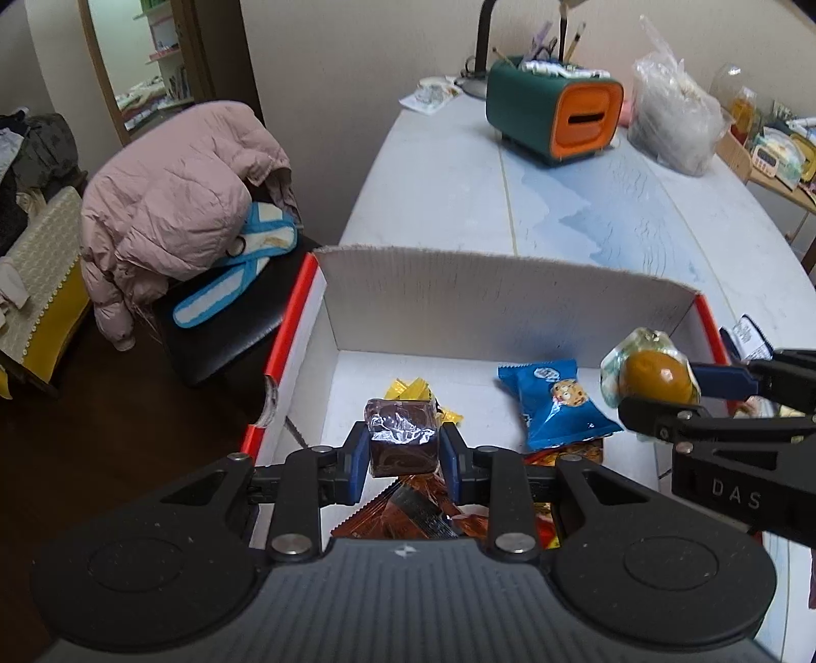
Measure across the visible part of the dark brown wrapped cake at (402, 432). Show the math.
True span ≈ 3.1 cm
Edges: (401, 400), (404, 475)
Span in pixels = sqrt((404 - 401)^2 + (475 - 400)^2) = 75 px
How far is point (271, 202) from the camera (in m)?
0.955
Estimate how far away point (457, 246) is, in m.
0.398
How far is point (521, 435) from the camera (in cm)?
27.1
